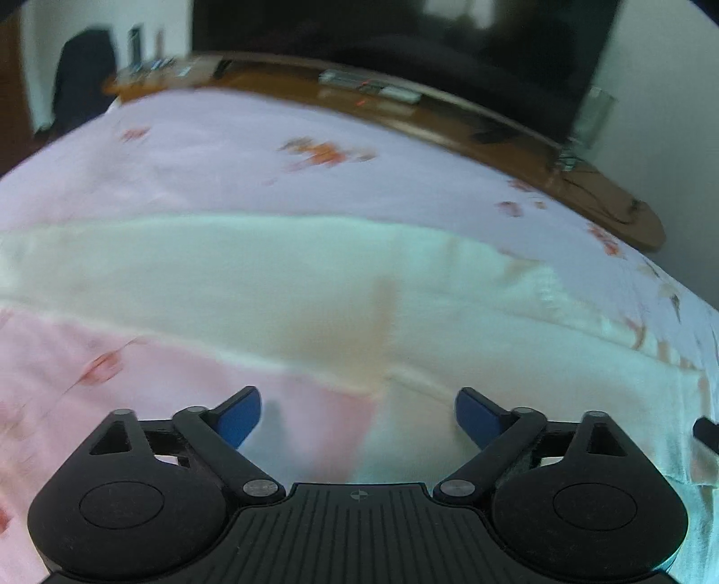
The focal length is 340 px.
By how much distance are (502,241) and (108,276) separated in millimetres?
343

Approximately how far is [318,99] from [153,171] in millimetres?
635

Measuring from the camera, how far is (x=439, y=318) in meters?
0.222

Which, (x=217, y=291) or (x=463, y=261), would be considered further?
(x=463, y=261)

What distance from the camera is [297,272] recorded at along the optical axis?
228 millimetres

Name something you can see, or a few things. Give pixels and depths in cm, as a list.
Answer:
- cream knit garment [315, 288]: 22.3 cm
- pink floral bedsheet [270, 148]: 32.7 cm

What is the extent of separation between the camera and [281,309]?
20.7 centimetres

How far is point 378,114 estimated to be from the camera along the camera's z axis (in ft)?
2.417

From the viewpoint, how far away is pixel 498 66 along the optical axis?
607 millimetres

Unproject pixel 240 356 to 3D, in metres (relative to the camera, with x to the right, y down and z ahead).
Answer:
(-0.068, 0.026, 0.181)

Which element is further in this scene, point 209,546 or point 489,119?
point 489,119

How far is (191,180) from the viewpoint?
0.271m

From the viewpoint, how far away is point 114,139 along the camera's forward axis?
30.2 cm

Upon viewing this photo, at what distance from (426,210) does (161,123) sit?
1.192 feet

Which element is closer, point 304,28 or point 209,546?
point 209,546

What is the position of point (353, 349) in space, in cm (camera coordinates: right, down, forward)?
(-0.5, 2.3, 19.9)

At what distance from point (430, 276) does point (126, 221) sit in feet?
0.833

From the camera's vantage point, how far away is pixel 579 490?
0.169 ft
